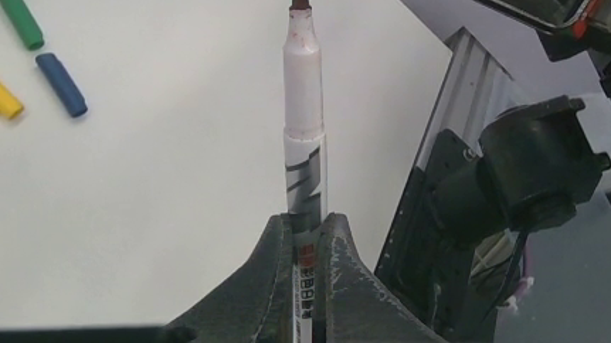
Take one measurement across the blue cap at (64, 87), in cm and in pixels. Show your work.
True size ≈ 4.3 cm
Edges: (43, 54), (81, 113)
Size in pixels = √((81 − 43)² + (113 − 54)²) = 70 px
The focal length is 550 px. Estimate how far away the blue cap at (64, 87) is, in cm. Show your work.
Depth = focal length × true size ÷ size in pixels = 550 × 4.3 ÷ 70 = 33.8 cm
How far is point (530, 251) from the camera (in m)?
0.567
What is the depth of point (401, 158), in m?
0.515
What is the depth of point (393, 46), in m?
0.598
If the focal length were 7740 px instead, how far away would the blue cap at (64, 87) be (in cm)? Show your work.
Depth = focal length × true size ÷ size in pixels = 7740 × 4.3 ÷ 70 = 475.5 cm
